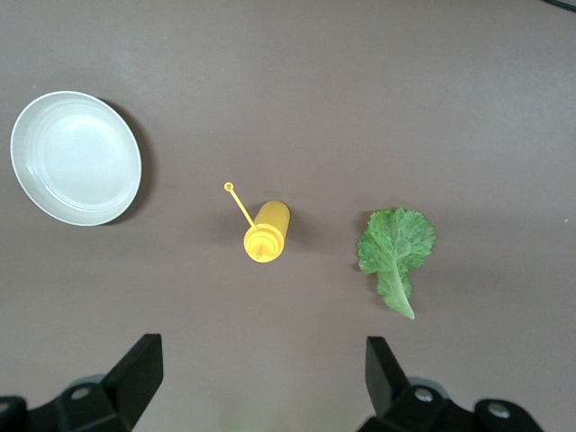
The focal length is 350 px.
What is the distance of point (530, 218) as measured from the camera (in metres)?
0.53

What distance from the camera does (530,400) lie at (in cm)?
60.5

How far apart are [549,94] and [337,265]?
1.278ft

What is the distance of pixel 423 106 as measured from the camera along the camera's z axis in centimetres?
49.7

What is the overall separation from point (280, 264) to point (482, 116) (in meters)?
0.37

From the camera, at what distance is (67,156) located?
0.53 meters

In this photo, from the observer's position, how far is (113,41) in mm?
496

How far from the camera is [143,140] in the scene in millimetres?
528

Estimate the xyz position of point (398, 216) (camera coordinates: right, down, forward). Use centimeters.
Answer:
(16.2, -0.2, 52.3)

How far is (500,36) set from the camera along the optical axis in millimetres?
471

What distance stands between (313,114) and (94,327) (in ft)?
1.72

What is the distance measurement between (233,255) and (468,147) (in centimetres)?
39.4

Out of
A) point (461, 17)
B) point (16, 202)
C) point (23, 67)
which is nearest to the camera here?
point (461, 17)

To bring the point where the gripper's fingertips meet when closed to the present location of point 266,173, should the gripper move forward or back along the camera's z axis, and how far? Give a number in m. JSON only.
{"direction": "forward", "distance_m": 0.368}

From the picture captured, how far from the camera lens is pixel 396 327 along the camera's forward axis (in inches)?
23.00

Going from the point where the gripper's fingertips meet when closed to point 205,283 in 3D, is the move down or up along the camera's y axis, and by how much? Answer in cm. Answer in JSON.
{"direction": "down", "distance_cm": 5.1}

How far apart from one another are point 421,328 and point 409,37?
451 millimetres

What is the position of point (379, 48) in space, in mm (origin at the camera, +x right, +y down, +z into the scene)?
(124, -236, 481)

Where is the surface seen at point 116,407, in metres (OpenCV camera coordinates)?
(-0.055, 0.060, 0.110)

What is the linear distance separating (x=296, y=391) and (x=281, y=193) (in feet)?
1.18

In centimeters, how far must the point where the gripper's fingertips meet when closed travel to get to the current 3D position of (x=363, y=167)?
40.2

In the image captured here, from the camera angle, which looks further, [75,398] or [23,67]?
[23,67]

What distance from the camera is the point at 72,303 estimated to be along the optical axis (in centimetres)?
60.3

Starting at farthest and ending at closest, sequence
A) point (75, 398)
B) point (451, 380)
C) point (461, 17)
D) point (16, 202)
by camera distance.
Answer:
point (451, 380) > point (16, 202) > point (461, 17) > point (75, 398)

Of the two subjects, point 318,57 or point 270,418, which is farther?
point 270,418

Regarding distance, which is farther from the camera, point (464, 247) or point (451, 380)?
point (451, 380)

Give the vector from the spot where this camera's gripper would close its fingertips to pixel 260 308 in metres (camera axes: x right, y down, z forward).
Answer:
(-0.040, 0.093, 0.424)
